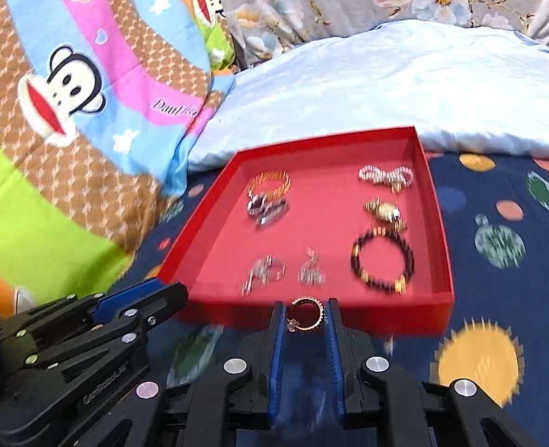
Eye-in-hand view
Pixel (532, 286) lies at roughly 155 millimetres from the camera.
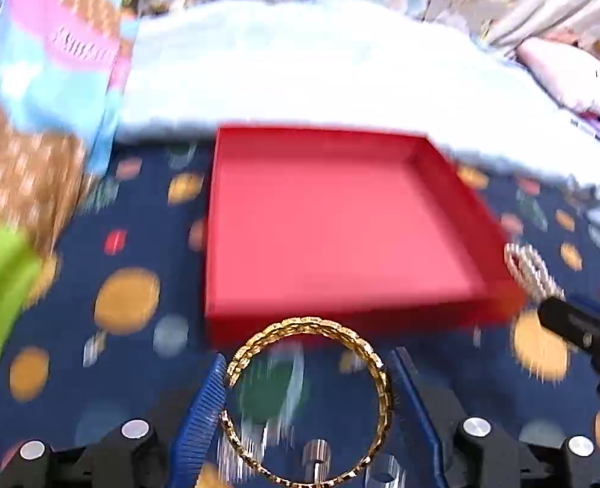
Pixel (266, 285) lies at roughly 277 millimetres from the camera.
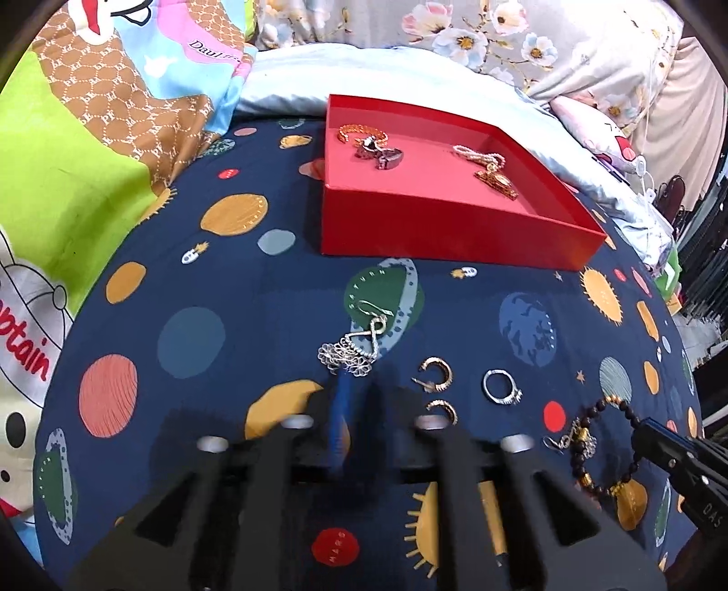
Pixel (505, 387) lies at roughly 134 millimetres from the camera.
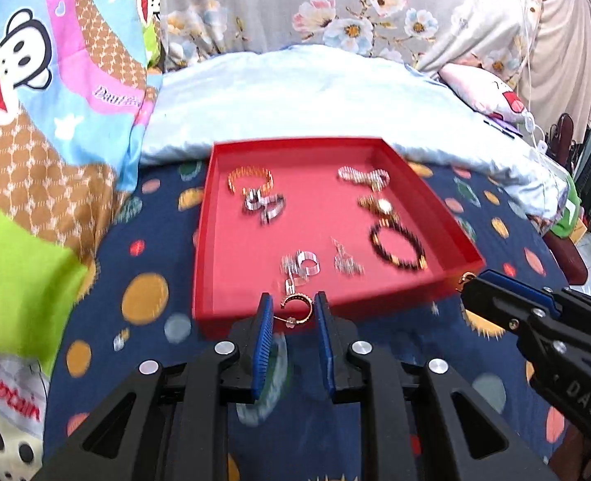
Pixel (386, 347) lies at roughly 181 millimetres from the camera.
